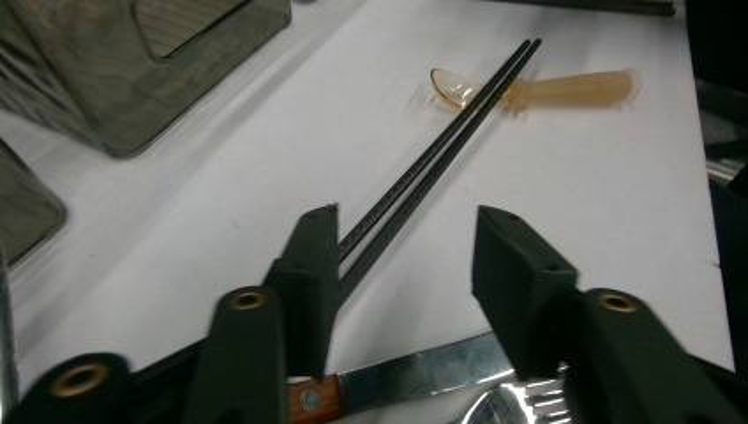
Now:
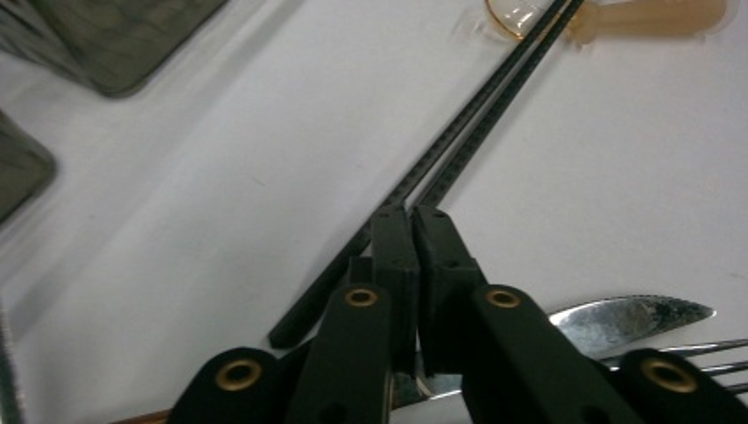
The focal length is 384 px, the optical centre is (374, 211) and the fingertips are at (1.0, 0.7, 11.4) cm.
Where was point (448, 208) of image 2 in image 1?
[398, 247]
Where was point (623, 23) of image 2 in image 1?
[550, 96]
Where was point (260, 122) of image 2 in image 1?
[242, 178]
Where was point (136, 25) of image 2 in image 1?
[145, 100]
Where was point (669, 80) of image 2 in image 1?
[592, 140]
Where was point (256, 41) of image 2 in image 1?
[243, 112]
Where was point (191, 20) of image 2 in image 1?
[190, 96]
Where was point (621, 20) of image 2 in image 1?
[548, 93]
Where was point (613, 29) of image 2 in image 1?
[542, 100]
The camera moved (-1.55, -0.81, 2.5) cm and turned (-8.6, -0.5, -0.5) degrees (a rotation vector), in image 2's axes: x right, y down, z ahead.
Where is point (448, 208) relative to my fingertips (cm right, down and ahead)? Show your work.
Same point in image 1: (398, 247)
Lens distortion: small
With the camera's turn undone = (398, 247) rotated by (8.6, 0.5, 0.5) degrees = (401, 189)
Shift in x = 401 - 448 = -47 px
Pixels from centre = 401 - 374 = 27 px
Depth = (focal length * move right - pixels from centre * move ahead) / shift = (384 * (-1.55) - 27 * 2.5) / (-47) = (-595.2 - 67.5) / (-47) = -662.7 / (-47) = 14.1 cm
Right of the camera = (x - centre x) * depth / focal length = (448 - 374) * 14.1 / 384 = 2.7 cm
Down from the camera = (y - centre y) * depth / focal length = (208 - 211) * 14.1 / 384 = -0.1 cm
Offset = (right, down, depth) - fingertips = (2.7, -0.1, 14.1) - (1.0, 0.7, 11.4) = (1.7, -0.8, 2.7) cm
Between the fingers? no
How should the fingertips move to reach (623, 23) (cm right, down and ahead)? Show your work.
Same point in image 1: (550, 96)
Lens distortion: small
With the camera's turn undone = (550, 96) rotated by (8.6, 0.5, 0.5) degrees = (566, 31)
Shift in x = 566 - 623 = -57 px
Pixels from centre = 566 - 374 = 192 px
Depth = (focal length * move right - pixels from centre * move ahead) / shift = (384 * (-1.55) - 192 * 2.5) / (-57) = (-595.2 - 480) / (-57) = -1075.2 / (-57) = 18.9 cm
Right of the camera ~ 12.4 cm
Down from the camera ~ -9.3 cm
Offset = (right, down, depth) - fingertips = (12.4, -9.3, 18.9) - (1.0, 0.7, 11.4) = (11.4, -10.0, 7.5) cm
Between the fingers? no
